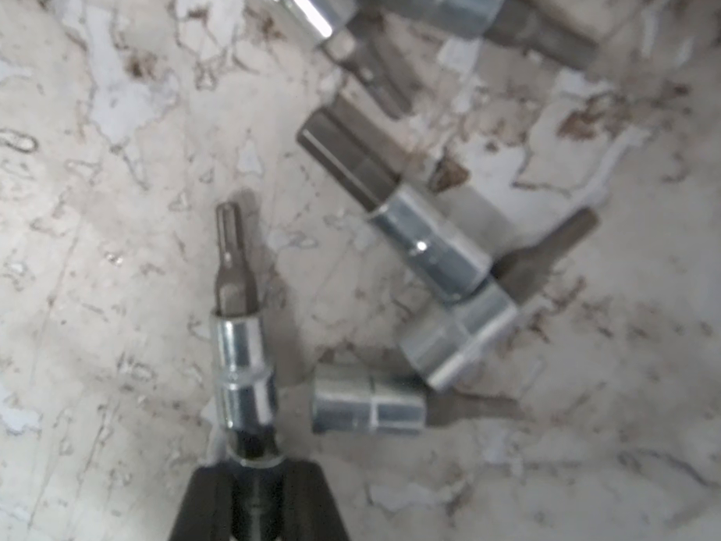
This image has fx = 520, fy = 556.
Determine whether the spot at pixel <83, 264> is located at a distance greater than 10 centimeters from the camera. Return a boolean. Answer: False
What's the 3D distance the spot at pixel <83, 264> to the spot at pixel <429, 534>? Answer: 7.9 centimeters
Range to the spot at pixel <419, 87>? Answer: 8.2 centimeters
